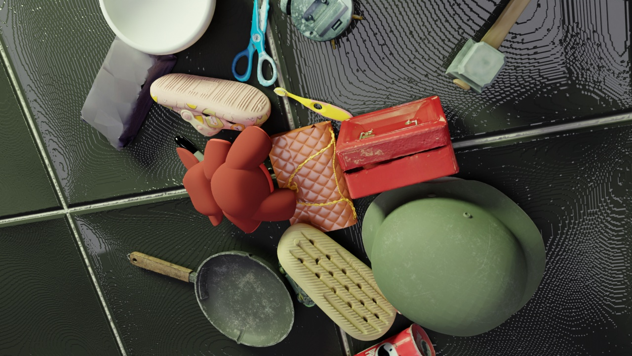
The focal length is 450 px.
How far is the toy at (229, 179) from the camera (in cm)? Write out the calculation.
Endpoints: (216, 138), (250, 233)
Physical size ≈ 16.0 cm
Size in the image = √((250 − 216)² + (233 − 138)²) = 101 px
Depth = focal length × physical size ÷ size in the image = 450 × 16.0 ÷ 101 = 71.3 cm
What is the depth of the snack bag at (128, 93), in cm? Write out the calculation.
Endpoints: (169, 54), (117, 149)
Physical size ≈ 18.1 cm
Size in the image = √((169 − 117)² + (149 − 54)²) = 108 px
Depth = focal length × physical size ÷ size in the image = 450 × 18.1 ÷ 108 = 75.4 cm
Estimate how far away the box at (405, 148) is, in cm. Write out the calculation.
Endpoints: (338, 161), (449, 132)
Physical size ≈ 16.7 cm
Size in the image = √((449 − 338)² + (161 − 132)²) = 115 px
Depth = focal length × physical size ÷ size in the image = 450 × 16.7 ÷ 115 = 65.3 cm
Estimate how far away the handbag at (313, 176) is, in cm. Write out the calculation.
Endpoints: (298, 128), (326, 231)
Physical size ≈ 17.4 cm
Size in the image = √((326 − 298)² + (231 − 128)²) = 107 px
Depth = focal length × physical size ÷ size in the image = 450 × 17.4 ÷ 107 = 73.2 cm
